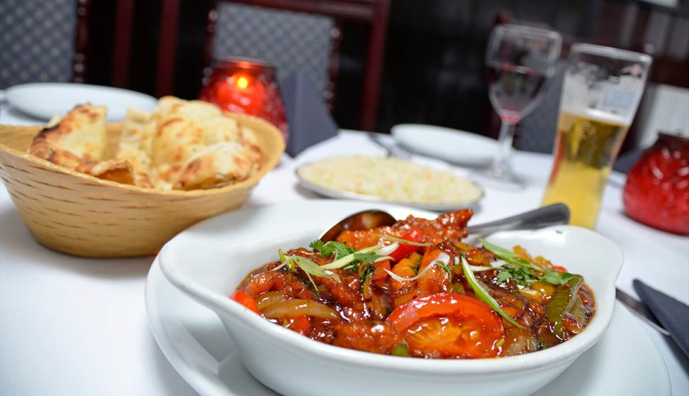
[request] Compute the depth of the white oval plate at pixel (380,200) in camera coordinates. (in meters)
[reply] about 0.640 meters
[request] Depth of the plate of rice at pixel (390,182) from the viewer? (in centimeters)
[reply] about 71.7 centimeters
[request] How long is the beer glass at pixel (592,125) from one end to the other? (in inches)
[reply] about 6.4 inches
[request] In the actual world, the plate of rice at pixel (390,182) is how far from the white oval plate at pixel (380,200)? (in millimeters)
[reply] about 80 millimeters
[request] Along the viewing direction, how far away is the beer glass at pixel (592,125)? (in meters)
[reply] about 0.683 meters
